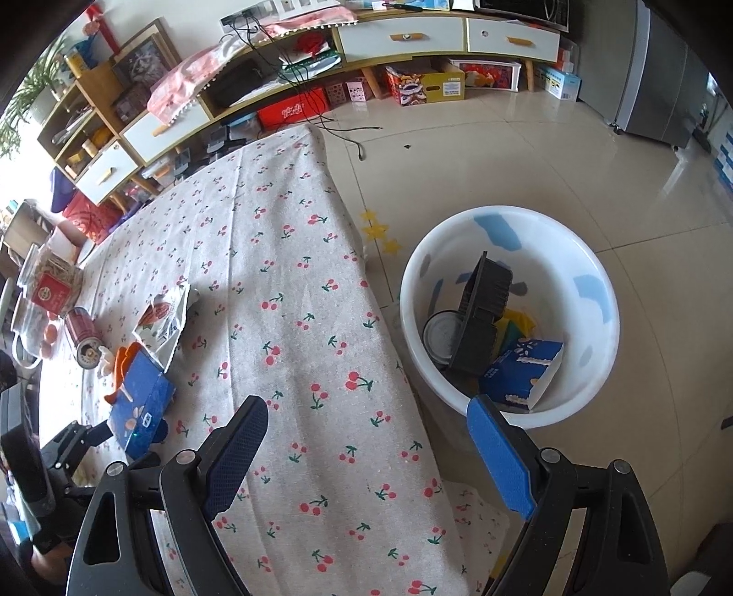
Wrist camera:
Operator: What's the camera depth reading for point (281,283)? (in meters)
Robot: 0.217 meters.
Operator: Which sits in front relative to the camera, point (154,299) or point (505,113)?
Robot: Point (154,299).
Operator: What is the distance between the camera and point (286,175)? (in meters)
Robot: 0.278 meters.
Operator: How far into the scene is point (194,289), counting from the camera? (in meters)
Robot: 0.217 meters.
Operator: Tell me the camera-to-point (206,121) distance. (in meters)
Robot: 0.740 meters.
